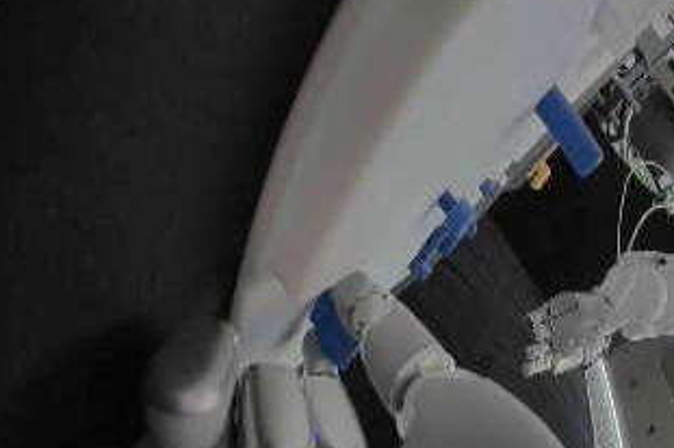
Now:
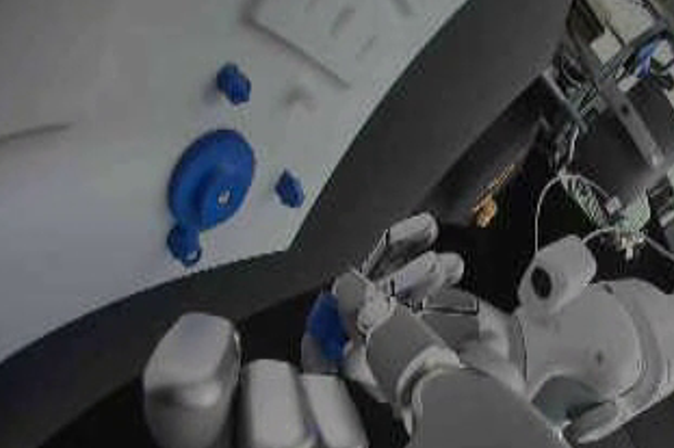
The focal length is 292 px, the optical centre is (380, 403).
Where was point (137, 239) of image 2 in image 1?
[388, 285]
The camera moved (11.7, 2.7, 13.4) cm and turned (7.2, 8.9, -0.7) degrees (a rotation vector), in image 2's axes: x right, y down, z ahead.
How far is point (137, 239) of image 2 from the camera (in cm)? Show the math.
In image 1: (388, 285)
Lens distortion: too large to triangulate
Estimated depth: about 13.2 cm
